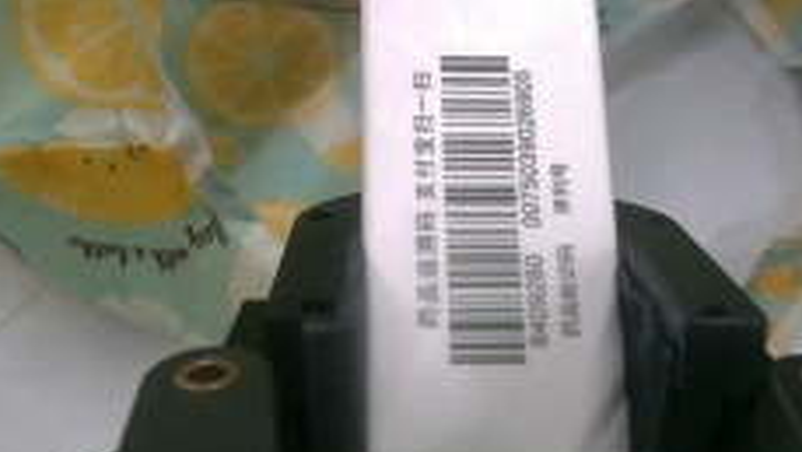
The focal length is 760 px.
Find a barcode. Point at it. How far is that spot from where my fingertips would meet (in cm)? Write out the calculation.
Where the fingertips would meet: pixel (461, 300), depth: about 10.8 cm
Barcode: pixel (481, 208), depth: about 7.9 cm
Ahead = object depth - fingertip depth = 7.9 - 10.8 = -2.9 cm
Right of the fingertips: about 0.1 cm
Down from the fingertips: about -0.8 cm
Total distance = sqrt(ahead^2 + right^2 + down^2) = sqrt((-2.9)^2 + 0.1^2 + (-0.8)^2) = 3.0 cm
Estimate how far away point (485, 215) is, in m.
0.079
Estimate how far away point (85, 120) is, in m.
0.156
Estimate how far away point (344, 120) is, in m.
0.238
